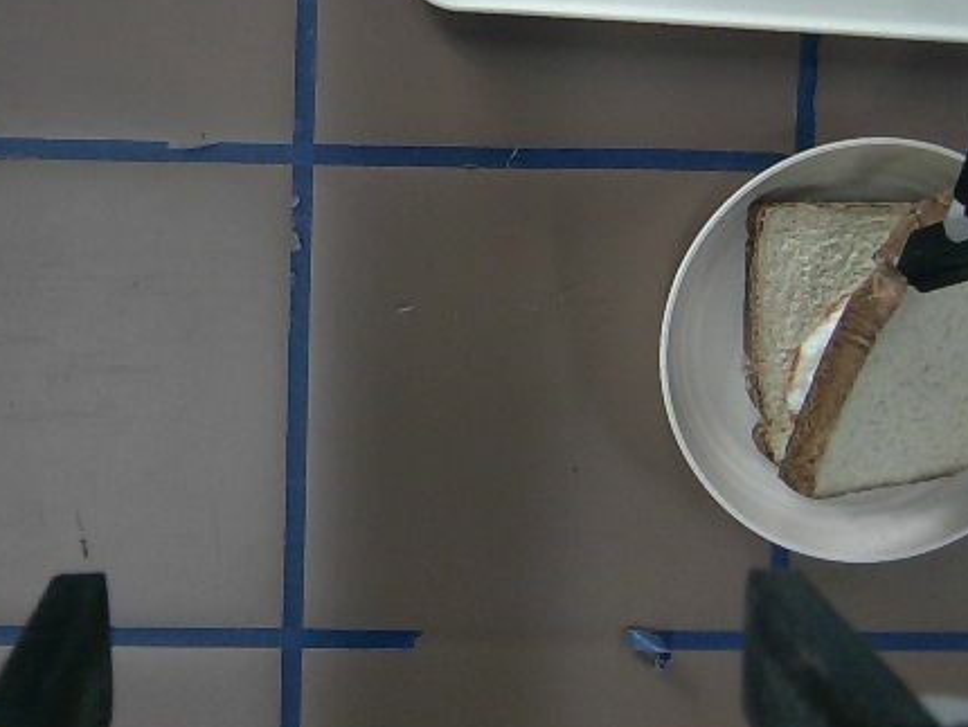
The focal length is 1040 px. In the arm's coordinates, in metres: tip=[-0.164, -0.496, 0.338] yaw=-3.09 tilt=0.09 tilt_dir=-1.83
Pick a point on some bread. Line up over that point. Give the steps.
Bread: pixel (894, 365)
Where the gripper would land: (351, 324)
Offset right in the image ≈ 0.236 m
Offset up in the image ≈ -0.019 m
Image right, in the arm's axes = (cos(yaw), sin(yaw)) = (cos(-3.09), sin(-3.09)) = (-0.999, -0.052)
Image up, in the arm's axes = (-sin(yaw), cos(yaw)) = (0.052, -0.999)
Move = offset right * image right + offset up * image up = 0.236 * (-0.999, -0.052) + (-0.019) * (0.052, -0.999) = (-0.237, 0.007) m
Goal = tip + move = (-0.164, -0.496) + (-0.237, 0.007) = (-0.401, -0.489) m
Length of the move = sqrt((-0.237)^2 + 0.007^2) = 0.237 m
Lined up before the move (within 0.02 m)? 0.237 >= 0.02, so no
